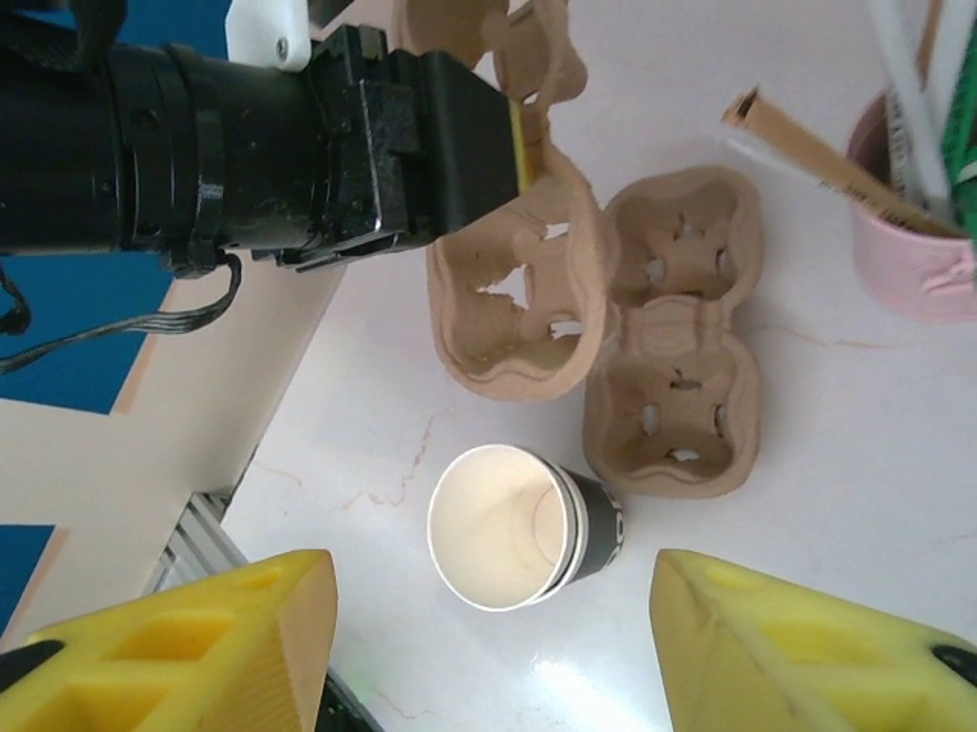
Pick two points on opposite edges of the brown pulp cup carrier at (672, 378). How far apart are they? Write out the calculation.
Physical size ≈ 21.1 cm
Edge pixels: (670, 496), (676, 173)
Size in the image = √((676 − 670)² + (496 − 173)²) = 323 px
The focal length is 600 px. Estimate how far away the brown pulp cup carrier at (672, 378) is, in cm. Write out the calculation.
Depth = focal length × physical size ÷ size in the image = 600 × 21.1 ÷ 323 = 39.2 cm
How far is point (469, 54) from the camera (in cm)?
29.4
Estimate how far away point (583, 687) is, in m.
0.401
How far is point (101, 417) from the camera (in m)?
0.573
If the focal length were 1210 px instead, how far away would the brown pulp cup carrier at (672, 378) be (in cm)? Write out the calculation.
Depth = focal length × physical size ÷ size in the image = 1210 × 21.1 ÷ 323 = 79.0 cm
